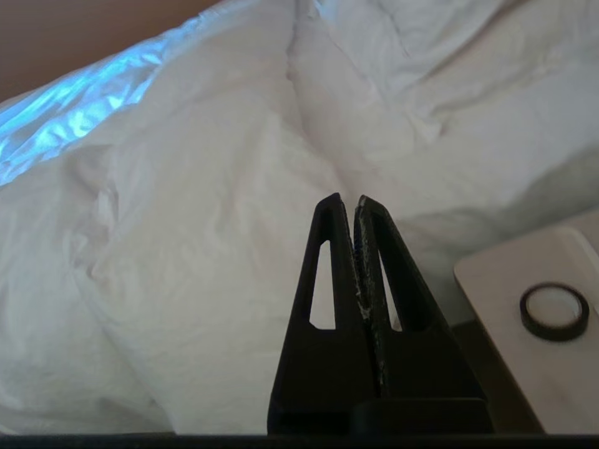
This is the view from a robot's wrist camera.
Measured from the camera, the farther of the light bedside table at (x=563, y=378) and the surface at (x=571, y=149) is the surface at (x=571, y=149).
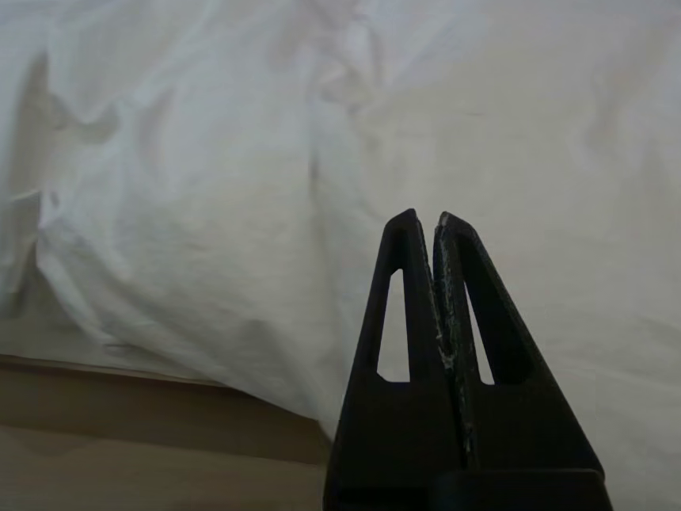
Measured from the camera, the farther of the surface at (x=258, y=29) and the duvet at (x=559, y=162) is the surface at (x=258, y=29).
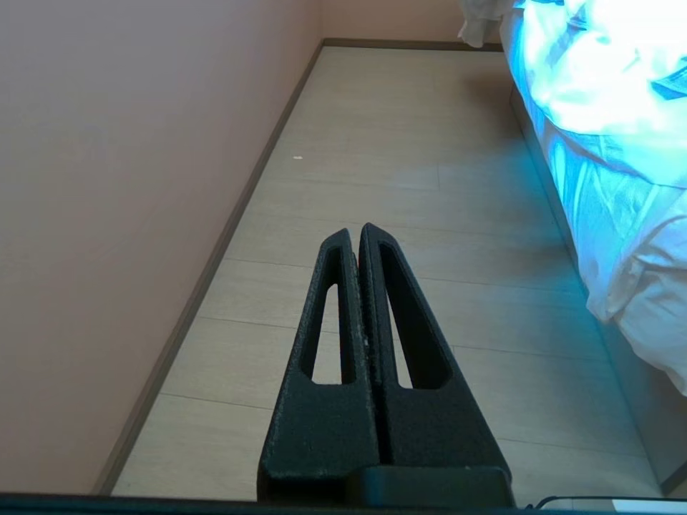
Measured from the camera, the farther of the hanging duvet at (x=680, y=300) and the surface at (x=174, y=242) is the surface at (x=174, y=242).
